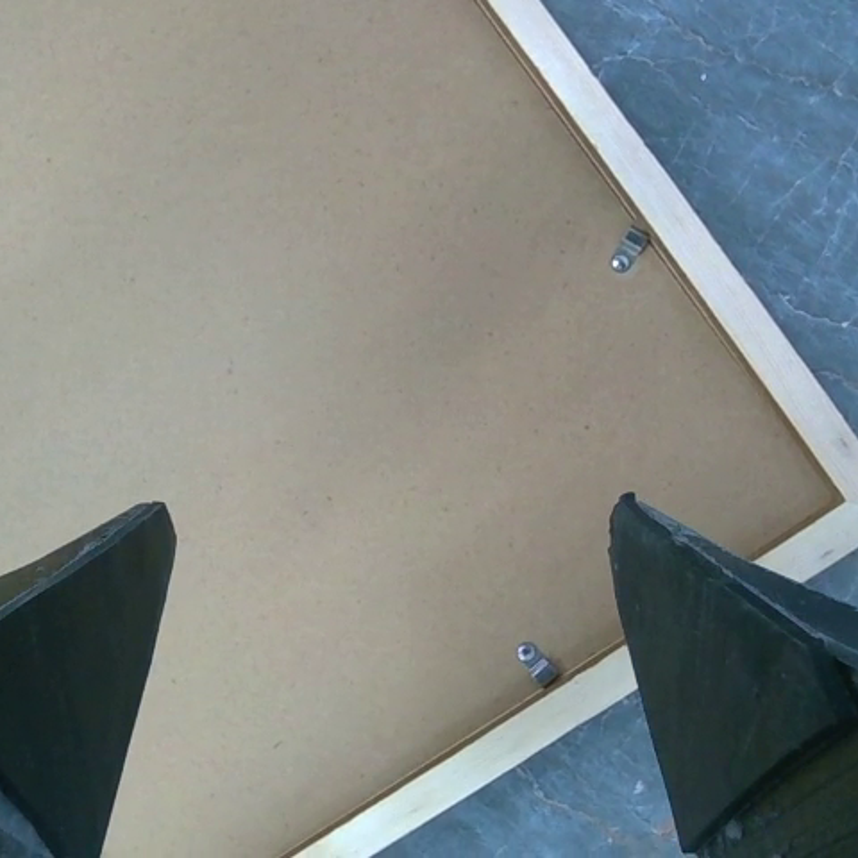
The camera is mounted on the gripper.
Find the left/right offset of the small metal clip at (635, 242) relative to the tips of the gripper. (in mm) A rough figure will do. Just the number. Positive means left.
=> -87
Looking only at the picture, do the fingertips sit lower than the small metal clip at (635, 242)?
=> yes
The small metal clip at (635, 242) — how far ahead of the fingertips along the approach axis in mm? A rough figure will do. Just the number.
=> 145
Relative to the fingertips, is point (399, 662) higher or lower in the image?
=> lower
